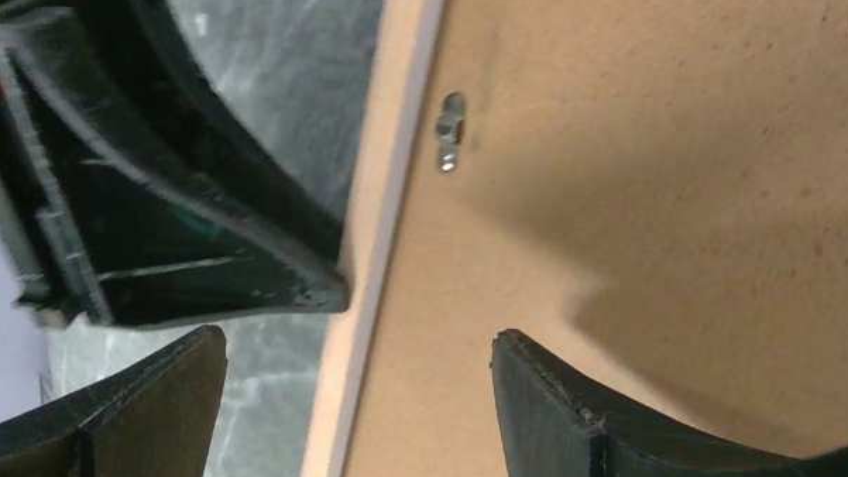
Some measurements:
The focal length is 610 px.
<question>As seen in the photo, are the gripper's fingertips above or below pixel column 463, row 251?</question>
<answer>Below</answer>
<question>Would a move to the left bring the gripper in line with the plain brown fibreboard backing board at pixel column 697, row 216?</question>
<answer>No</answer>
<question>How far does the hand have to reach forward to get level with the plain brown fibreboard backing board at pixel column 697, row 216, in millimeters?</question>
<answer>12 mm</answer>
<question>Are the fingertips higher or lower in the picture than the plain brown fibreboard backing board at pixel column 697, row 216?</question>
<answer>Lower</answer>
